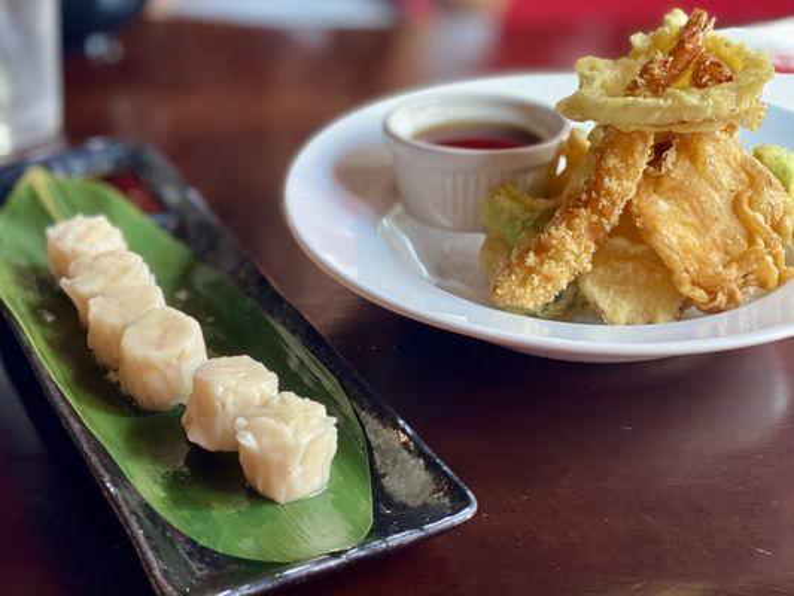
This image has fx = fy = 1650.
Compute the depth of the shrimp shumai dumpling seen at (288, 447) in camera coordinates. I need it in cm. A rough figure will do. About 51 centimeters from the camera.
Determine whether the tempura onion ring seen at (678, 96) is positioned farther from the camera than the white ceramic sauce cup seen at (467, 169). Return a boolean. False
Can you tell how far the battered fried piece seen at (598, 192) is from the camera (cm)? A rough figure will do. Estimated at 58 centimeters.
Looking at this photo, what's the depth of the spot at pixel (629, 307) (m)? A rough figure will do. I'd say 0.57 meters.
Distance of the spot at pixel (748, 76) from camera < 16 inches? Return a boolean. False
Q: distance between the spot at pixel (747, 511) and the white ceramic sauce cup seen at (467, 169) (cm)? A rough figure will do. I'd say 19 centimeters.
